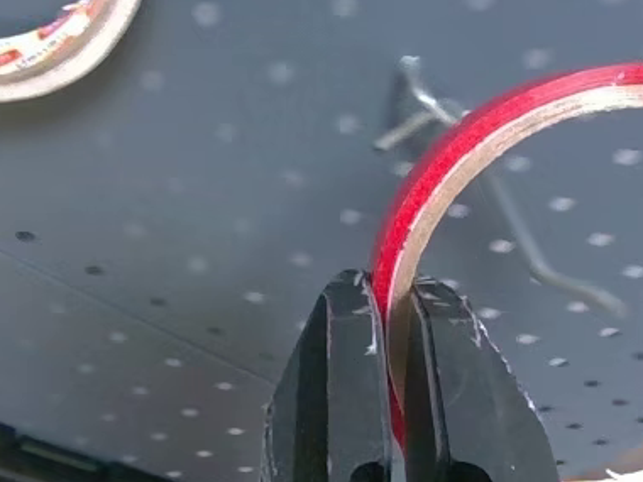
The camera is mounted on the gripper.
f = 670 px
<question>Depth of point (x=2, y=413) minus depth of point (x=439, y=430)? Round it. Don't use digits.</question>
<answer>eight inches</answer>
<question>Depth of point (x=76, y=452) minus depth of the metal hook at (x=515, y=220)? Round it. Don't use digits.</question>
<answer>three inches</answer>
<question>Depth of point (x=254, y=349) minus depth of point (x=244, y=31)? Round it. Don't use digits.</question>
<answer>three inches</answer>
<question>Depth of point (x=637, y=5) minus depth of point (x=515, y=405)? Round it. Don't use digits.</question>
<answer>four inches</answer>
<question>Determine the distance from the metal hook at (x=515, y=220) to point (x=2, y=413). Round it. Don't use digits.</question>
<answer>nine inches</answer>
